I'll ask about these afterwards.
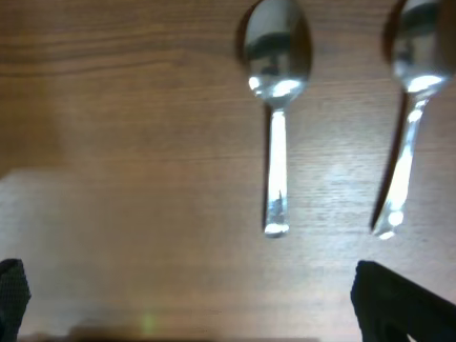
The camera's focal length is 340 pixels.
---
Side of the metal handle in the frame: right.
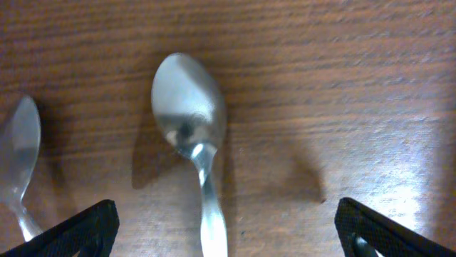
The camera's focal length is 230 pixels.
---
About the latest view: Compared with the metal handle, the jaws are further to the right in the image.
